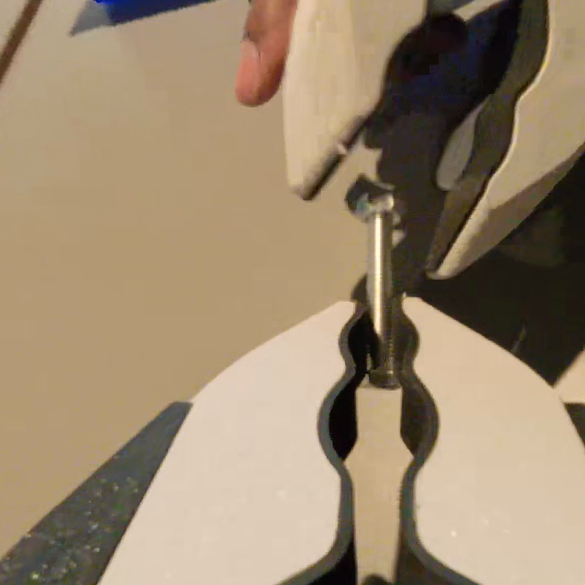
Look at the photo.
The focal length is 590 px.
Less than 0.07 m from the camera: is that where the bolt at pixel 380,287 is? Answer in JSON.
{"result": false}

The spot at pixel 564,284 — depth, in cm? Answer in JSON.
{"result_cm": 19}

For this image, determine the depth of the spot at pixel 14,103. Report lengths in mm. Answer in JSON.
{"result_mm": 427}

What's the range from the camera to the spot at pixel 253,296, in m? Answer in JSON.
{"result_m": 0.25}

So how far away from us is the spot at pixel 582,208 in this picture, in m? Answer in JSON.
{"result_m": 0.20}

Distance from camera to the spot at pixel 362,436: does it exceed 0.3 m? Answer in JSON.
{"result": false}

